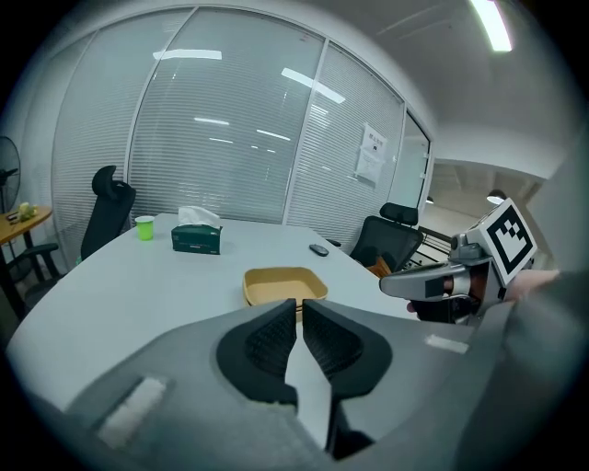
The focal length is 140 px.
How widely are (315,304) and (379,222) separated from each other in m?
1.252

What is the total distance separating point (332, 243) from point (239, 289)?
849 mm

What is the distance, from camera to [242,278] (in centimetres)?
34.2

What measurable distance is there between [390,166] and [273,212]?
1261 mm

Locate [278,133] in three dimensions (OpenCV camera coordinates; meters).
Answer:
(-0.109, -0.615, 0.755)

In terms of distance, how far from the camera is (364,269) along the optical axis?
0.524m

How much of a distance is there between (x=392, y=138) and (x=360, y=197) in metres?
0.754

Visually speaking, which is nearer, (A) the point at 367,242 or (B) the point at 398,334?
(B) the point at 398,334

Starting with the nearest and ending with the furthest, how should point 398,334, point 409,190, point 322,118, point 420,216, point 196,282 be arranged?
point 398,334, point 196,282, point 322,118, point 409,190, point 420,216

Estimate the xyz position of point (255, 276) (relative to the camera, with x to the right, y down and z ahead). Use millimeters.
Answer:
(-88, 96, 290)

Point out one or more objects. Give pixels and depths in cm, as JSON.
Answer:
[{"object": "tan container", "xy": [285, 283], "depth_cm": 32.3}]

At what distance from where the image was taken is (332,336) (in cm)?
6.7

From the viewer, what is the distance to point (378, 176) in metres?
1.153

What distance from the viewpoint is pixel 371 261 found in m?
1.020

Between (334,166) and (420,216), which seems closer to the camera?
(334,166)

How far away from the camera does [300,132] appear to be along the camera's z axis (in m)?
0.793

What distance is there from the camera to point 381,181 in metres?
1.192

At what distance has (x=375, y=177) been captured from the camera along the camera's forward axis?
114.0 cm
